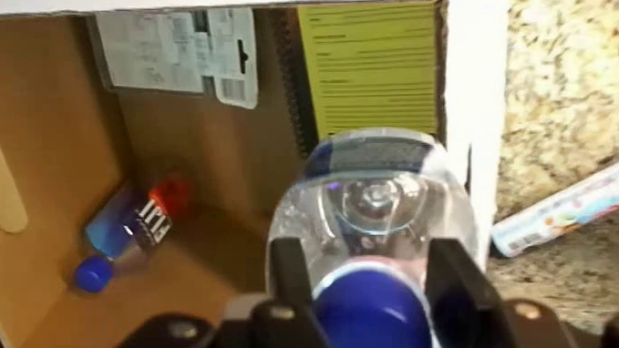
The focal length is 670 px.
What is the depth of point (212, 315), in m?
0.610
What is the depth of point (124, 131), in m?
0.740
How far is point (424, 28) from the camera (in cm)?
51.3
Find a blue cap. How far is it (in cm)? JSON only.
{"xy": [369, 309], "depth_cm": 15.2}
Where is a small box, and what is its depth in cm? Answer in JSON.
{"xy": [21, 138], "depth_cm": 59.5}
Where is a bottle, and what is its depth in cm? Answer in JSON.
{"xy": [130, 224], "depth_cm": 65.9}
